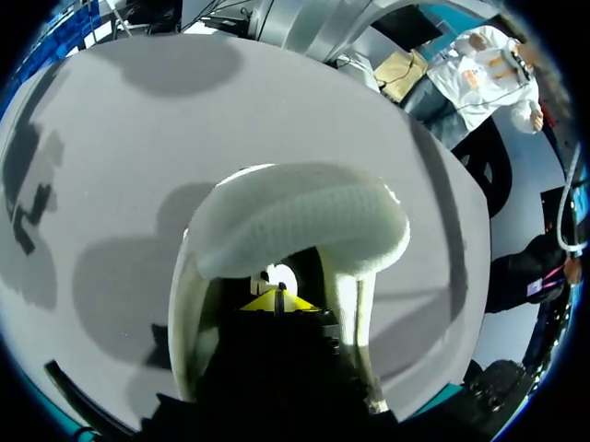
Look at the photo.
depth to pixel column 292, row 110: 7 in
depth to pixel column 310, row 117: 7 in
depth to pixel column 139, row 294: 4 in
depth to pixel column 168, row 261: 5 in
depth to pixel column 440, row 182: 11 in
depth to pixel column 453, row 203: 11 in
